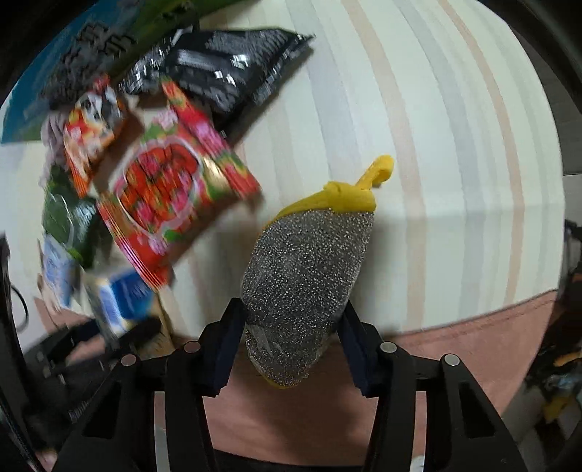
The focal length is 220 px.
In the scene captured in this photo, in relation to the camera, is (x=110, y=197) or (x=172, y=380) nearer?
(x=172, y=380)

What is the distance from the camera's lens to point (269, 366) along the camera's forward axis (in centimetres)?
10.9

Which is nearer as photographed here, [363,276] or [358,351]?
[358,351]

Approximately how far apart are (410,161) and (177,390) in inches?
5.39

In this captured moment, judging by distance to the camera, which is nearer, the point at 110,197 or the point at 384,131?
the point at 384,131

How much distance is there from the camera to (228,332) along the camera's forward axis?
0.085 m

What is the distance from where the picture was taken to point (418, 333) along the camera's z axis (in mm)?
117

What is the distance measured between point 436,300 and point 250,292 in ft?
0.352

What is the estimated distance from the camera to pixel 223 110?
10.4cm

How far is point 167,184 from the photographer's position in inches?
4.58

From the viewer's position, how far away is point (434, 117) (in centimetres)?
9.0

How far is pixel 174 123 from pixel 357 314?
157 millimetres

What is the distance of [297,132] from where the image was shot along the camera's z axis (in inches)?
4.21

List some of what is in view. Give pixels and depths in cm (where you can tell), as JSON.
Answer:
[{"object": "grey sparkly sponge", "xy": [305, 283], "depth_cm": 9.3}, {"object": "red bag", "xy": [170, 192], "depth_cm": 11.7}, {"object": "black bag", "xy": [232, 69]}, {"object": "striped table", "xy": [454, 163], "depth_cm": 9.3}]

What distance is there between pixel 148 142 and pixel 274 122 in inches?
3.22

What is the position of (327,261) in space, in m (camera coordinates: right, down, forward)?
(0.015, 0.007, 0.091)

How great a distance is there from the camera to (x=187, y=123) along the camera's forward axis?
10.6 cm

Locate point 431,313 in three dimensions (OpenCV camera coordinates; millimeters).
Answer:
(86, 42, 113)
